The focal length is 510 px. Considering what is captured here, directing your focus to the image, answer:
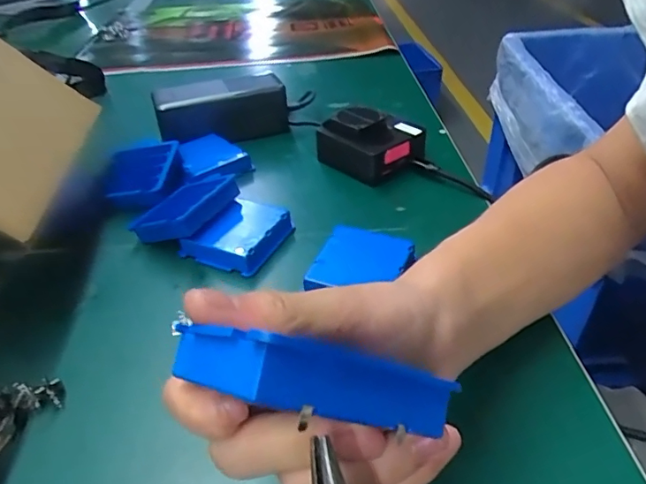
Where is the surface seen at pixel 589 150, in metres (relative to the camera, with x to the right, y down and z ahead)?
(0.184, -0.063, 0.353)

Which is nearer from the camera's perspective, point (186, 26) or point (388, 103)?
point (388, 103)

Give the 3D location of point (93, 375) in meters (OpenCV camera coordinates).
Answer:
(-0.136, 0.079, 0.301)

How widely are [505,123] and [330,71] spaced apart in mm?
243

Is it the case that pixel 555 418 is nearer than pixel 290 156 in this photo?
Yes

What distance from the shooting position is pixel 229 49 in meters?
0.817

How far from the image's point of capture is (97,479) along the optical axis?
25.2 cm

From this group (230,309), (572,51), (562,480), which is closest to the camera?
(230,309)

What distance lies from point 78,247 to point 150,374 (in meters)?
0.151

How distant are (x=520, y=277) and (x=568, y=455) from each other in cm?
8.8

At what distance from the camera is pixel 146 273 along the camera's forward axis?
37.2 cm

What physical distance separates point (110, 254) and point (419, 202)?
248 mm

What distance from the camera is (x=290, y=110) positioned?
0.537 m

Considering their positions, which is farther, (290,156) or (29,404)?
(290,156)

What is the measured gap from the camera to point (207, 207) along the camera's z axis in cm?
37.5

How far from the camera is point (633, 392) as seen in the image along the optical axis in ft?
1.335

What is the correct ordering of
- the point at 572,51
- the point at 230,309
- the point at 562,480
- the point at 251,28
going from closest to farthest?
the point at 230,309
the point at 562,480
the point at 572,51
the point at 251,28

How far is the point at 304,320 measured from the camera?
165 millimetres

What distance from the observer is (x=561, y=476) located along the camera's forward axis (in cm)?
23.6

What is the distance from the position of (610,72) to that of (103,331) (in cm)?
78.5

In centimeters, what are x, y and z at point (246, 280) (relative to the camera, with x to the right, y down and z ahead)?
(-5.4, 2.7, 36.0)

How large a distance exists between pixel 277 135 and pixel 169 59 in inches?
12.94

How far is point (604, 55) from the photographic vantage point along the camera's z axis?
0.754m
